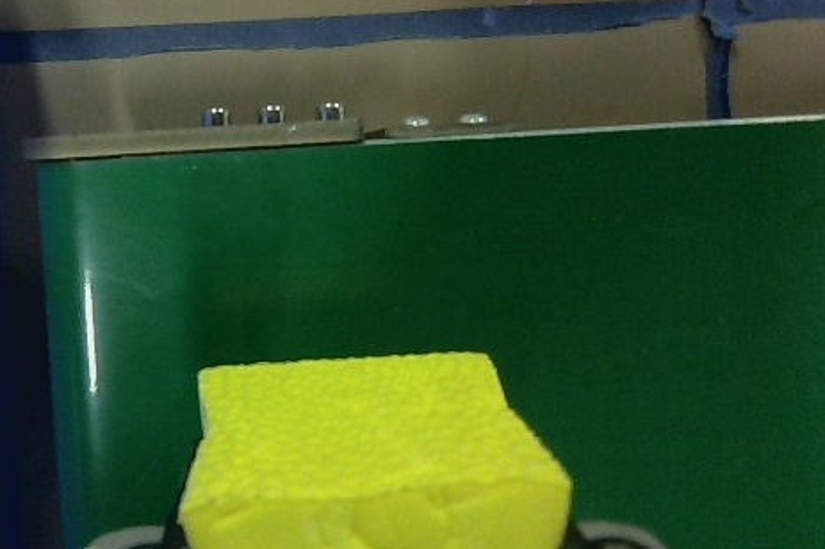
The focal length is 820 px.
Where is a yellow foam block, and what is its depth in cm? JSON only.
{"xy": [439, 485], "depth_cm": 12.2}
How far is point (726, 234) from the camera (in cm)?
20.5
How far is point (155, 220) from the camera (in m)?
0.196
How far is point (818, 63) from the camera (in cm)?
27.9
